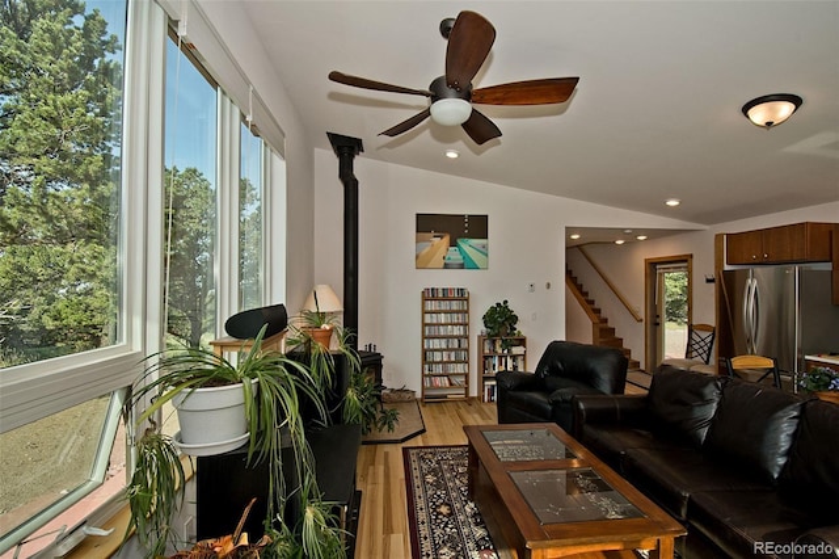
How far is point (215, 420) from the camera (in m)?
1.177
